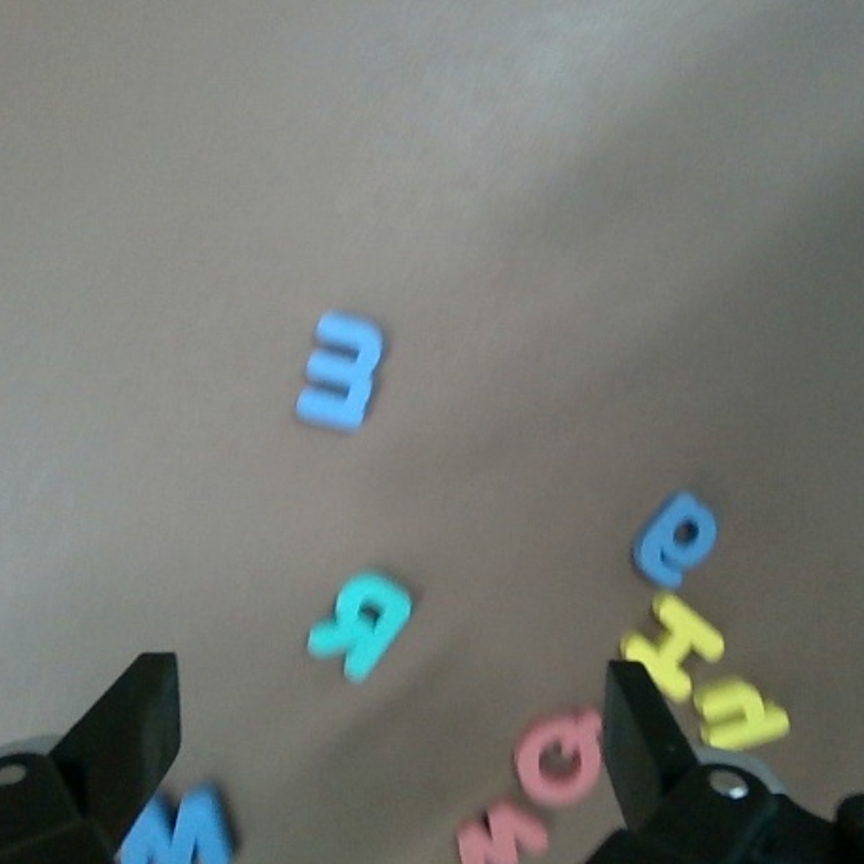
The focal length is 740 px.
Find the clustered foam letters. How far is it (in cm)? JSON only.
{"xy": [547, 759], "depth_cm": 28.7}
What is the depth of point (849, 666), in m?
0.300
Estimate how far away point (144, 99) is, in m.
0.253
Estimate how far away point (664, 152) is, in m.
0.276
